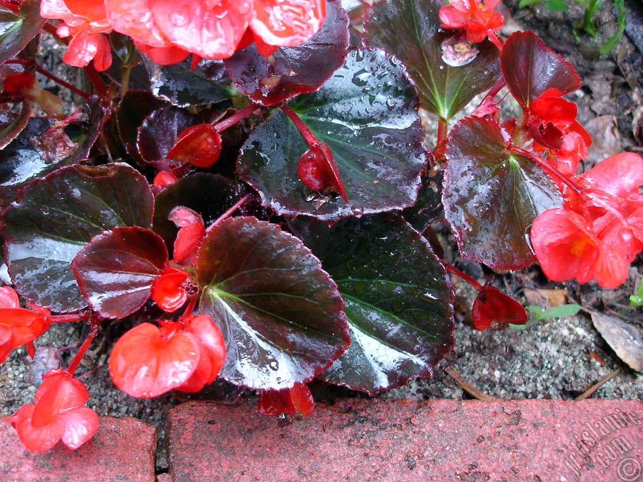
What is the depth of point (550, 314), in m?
0.392
